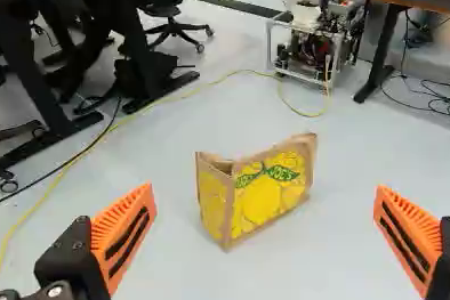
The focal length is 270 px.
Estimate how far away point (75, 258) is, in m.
0.12
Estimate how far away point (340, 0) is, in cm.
163.5
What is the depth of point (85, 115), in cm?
154.8
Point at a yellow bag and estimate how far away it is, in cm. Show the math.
Position in the image: (243, 193)
Edges: (198, 203), (311, 183)
Apparent size = √((311 − 198)² + (203 − 183)²) = 115 px
Physical size ≈ 45.0 cm
Depth = focal length × physical size / apparent size = 270 × 45.0 / 115 = 105.7 cm
